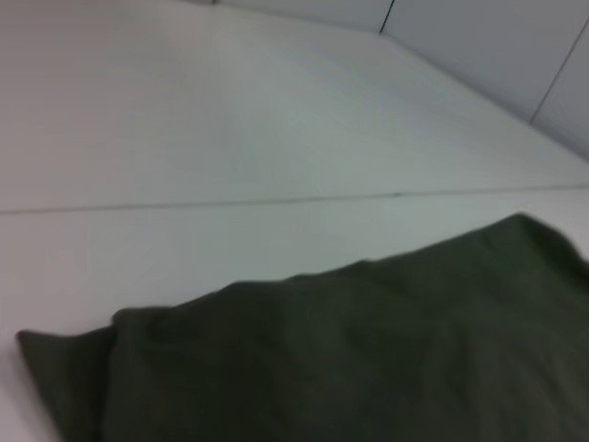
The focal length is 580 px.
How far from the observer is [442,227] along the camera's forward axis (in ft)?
1.857

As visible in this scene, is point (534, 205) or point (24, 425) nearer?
point (24, 425)

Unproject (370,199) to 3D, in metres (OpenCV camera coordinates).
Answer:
(0.073, -0.021, 0.569)

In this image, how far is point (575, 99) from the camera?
96.2 cm

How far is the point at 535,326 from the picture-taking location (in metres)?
0.447

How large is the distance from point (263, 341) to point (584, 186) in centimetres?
62.7

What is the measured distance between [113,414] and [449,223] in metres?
0.392

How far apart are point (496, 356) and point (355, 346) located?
0.105 meters

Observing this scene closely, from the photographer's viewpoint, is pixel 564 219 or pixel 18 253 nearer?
pixel 18 253

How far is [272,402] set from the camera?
31.6cm

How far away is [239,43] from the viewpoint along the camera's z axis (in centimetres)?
87.0

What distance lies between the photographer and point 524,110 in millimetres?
1033

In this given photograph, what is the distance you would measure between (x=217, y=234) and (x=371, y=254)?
130 mm

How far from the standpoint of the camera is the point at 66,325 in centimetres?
32.0

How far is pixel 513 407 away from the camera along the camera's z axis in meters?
0.377

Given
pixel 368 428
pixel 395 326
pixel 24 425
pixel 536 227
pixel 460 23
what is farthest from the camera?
pixel 460 23

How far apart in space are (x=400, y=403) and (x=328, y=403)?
0.047 metres

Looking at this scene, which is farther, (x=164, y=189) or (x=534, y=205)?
(x=534, y=205)

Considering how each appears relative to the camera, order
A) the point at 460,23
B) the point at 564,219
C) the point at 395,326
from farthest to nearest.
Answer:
the point at 460,23 > the point at 564,219 > the point at 395,326

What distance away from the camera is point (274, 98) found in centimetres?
72.3

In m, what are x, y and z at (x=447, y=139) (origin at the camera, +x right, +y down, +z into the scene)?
(0.205, -0.110, 0.796)

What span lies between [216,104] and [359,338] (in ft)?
1.181

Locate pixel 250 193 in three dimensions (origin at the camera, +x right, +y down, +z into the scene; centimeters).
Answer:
(-3.8, -2.4, 50.6)
